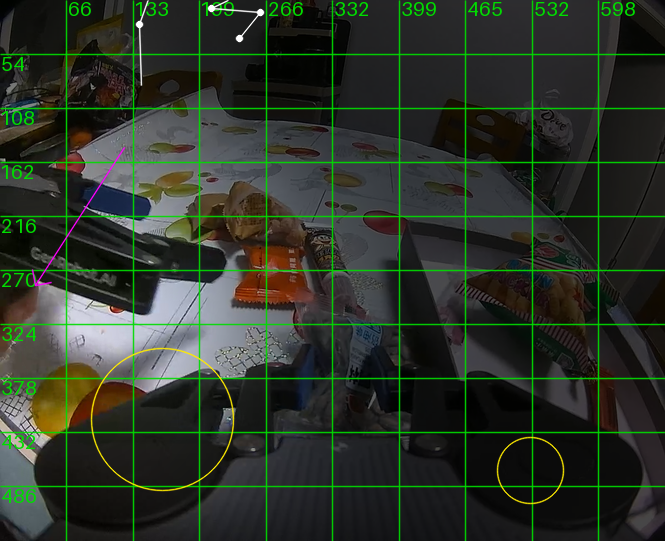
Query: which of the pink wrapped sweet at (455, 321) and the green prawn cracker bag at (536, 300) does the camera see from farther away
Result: pink wrapped sweet
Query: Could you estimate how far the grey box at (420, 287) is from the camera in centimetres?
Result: 21.1
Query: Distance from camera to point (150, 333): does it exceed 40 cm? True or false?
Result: false
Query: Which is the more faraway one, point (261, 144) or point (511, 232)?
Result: point (261, 144)
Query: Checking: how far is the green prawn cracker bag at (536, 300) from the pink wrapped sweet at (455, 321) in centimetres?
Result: 6.5
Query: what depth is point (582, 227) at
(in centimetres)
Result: 209.1
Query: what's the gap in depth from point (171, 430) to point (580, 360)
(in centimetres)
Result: 10.0
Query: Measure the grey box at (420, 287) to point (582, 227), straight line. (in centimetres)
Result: 285.1
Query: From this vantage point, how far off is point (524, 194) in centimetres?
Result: 49.9
